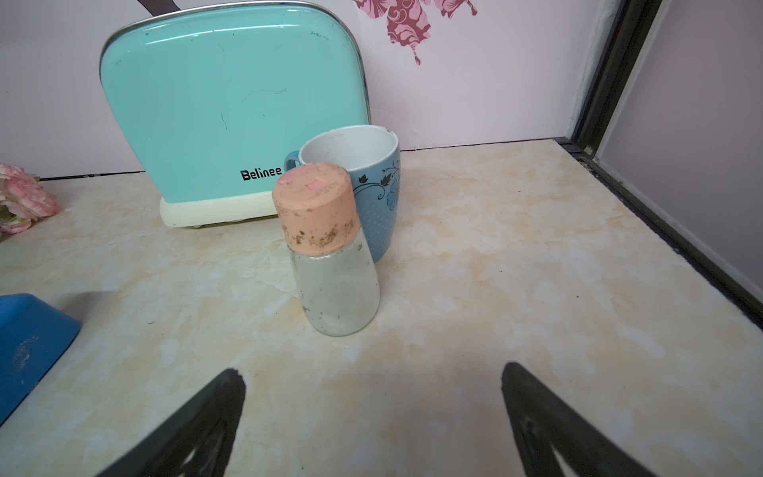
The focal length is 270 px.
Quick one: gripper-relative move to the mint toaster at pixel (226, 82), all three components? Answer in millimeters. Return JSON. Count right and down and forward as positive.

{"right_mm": -138, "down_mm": -91, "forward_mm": 216}

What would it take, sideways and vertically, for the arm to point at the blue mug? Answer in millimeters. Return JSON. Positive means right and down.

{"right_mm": -12, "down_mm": -40}

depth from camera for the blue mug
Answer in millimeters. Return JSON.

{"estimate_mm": 250}

